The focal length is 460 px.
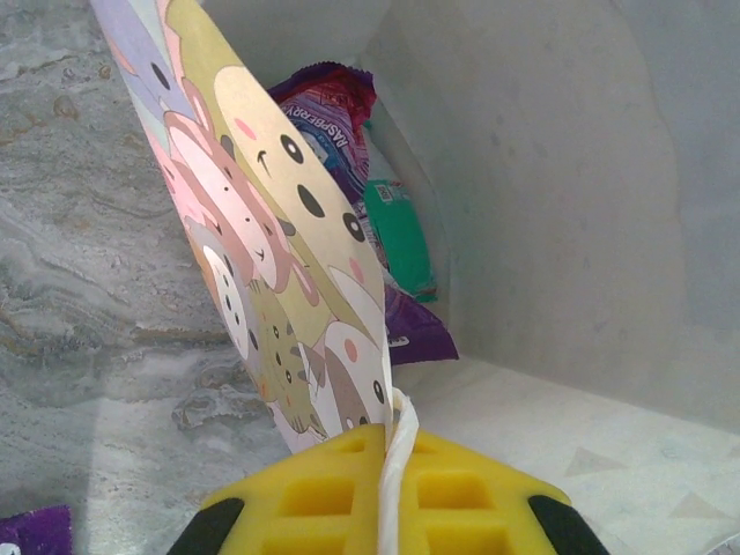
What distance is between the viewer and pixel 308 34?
242 millimetres

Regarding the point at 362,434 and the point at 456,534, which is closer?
the point at 456,534

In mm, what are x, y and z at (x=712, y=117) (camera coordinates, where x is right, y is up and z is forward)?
(102, 49, 136)

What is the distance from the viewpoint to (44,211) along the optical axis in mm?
284

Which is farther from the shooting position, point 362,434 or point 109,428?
point 109,428

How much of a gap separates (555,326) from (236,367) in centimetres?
21.3

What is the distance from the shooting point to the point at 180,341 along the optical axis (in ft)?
1.008

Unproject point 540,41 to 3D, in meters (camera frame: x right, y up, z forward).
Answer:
(0.069, 0.100, 0.189)

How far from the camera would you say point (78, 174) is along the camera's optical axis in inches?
11.40

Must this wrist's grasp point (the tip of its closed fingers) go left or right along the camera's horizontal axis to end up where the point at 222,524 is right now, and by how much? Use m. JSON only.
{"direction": "left", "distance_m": 0.021}

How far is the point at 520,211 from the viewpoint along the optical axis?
9.04 inches

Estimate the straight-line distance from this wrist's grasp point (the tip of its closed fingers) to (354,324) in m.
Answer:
0.027

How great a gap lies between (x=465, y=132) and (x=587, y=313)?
0.118 meters

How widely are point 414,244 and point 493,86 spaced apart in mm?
119

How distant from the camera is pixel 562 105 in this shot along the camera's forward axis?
190mm

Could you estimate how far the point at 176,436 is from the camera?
1.004 feet

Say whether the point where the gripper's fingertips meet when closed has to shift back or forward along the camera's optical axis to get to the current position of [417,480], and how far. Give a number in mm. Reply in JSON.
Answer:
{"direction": "back", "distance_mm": 24}

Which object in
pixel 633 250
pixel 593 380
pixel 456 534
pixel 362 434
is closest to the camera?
pixel 456 534

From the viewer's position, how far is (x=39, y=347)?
28.3 cm

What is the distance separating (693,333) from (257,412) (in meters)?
0.267

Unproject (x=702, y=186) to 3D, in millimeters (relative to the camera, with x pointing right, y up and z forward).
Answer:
(104, 29, 143)

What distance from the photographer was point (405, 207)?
1.019ft

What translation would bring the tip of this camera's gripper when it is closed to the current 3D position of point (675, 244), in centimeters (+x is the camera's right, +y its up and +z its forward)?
(10.3, 4.7, 6.3)

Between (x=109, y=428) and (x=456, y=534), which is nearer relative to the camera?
(x=456, y=534)

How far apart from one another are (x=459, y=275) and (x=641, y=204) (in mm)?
150

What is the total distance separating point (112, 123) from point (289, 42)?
0.457 feet

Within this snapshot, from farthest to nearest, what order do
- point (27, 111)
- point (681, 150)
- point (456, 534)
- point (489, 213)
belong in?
point (27, 111) > point (489, 213) > point (681, 150) > point (456, 534)
